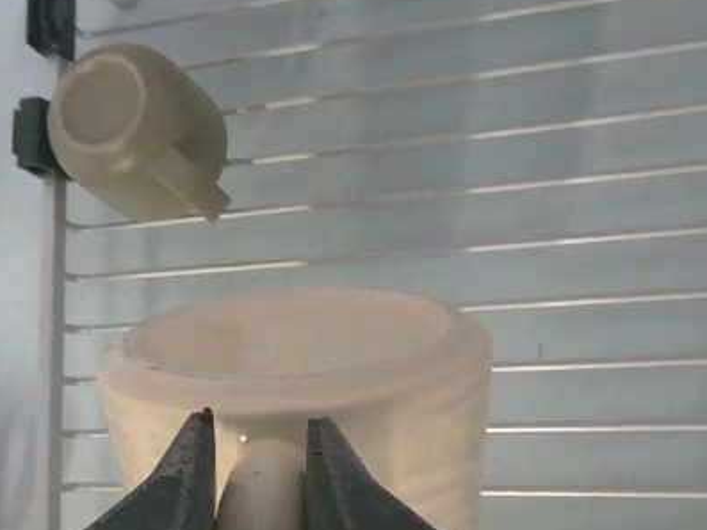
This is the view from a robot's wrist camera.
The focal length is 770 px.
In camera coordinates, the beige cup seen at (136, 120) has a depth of 29.1 centimetres.
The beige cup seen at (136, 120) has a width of 7.1 centimetres.
